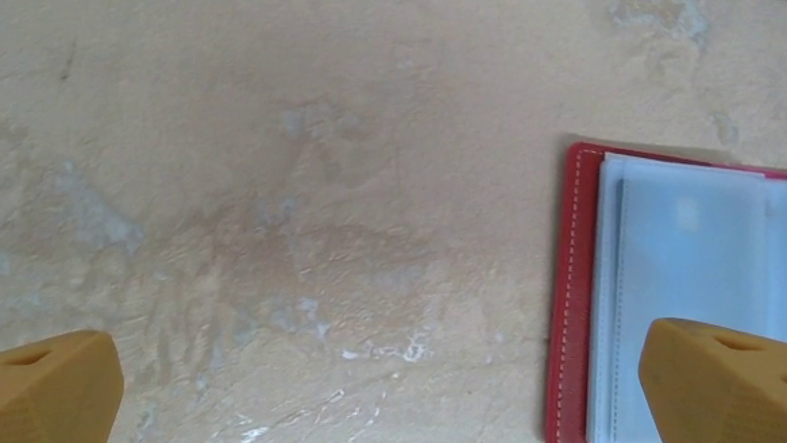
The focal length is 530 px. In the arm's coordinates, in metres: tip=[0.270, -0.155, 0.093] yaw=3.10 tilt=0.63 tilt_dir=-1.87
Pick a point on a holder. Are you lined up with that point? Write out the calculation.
Holder: at (691, 254)
Where the gripper would land if lowered straight down: (330, 297)
Error right in the image ~ 0.125 m
Error up in the image ~ 0.014 m
Image right, in the arm's axes = (cos(yaw), sin(yaw)) = (cos(3.10), sin(3.10)) = (-0.999, 0.042)
Image up, in the arm's axes = (-sin(yaw), cos(yaw)) = (-0.042, -0.999)
Move = error right * image right + error up * image up = 0.125 * (-0.999, 0.042) + 0.014 * (-0.042, -0.999) = (-0.125, -0.009) m
New position = tip + move = (0.270, -0.155) + (-0.125, -0.009) = (0.145, -0.164) m
Distance to move = sqrt((-0.125)**2 + (-0.009)**2) = 0.125 m
Lined up (within 0.02 m)? 0.125 >= 0.02, so no
